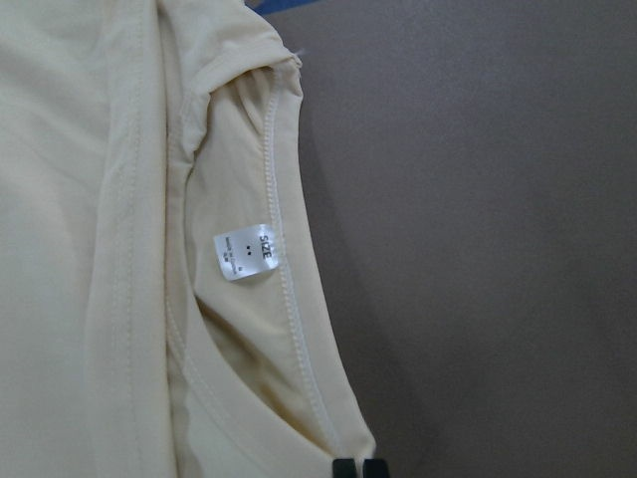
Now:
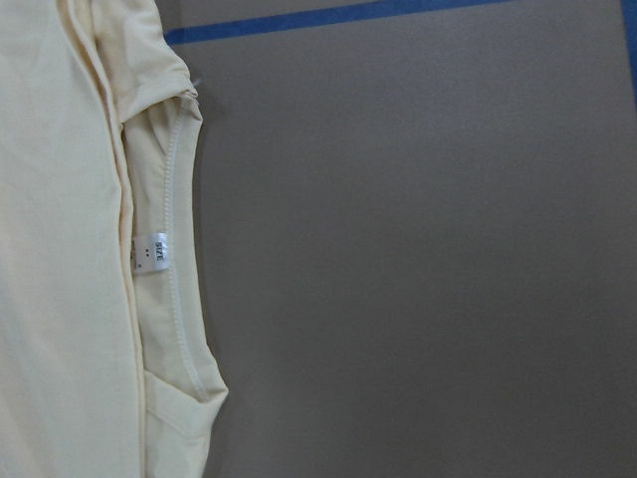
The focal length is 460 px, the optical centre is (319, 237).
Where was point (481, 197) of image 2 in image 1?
out of view
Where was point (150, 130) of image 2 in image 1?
[241, 106]
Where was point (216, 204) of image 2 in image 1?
[332, 185]
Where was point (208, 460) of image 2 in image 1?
out of view
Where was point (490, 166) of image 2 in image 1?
out of view
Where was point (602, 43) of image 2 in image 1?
out of view
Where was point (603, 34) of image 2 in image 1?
out of view
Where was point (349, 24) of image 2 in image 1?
out of view
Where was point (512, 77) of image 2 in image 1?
out of view
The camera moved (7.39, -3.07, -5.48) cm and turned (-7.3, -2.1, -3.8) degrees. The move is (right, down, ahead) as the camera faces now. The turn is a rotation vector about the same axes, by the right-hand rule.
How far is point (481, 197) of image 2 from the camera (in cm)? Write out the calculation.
Same point in image 1: out of view, so can't triangulate
Depth ≈ 23.9 cm
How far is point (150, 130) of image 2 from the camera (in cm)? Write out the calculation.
Same point in image 1: (241, 106)
Lens distortion: small
Without the rotation = (241, 106) rotated by (7.3, 2.1, 3.8) degrees = (266, 36)
Shift in x = 266 − 150 = 116 px
Pixels from centre = 266 − 319 = -53 px
Depth = (focal length × move right − pixels from centre × move ahead) / shift = (460 × 7.39 − (-53) × (-5.48)) / 116 = (3399.4 − 290.44) / 116 = 3108.96 / 116 = 26.8 cm
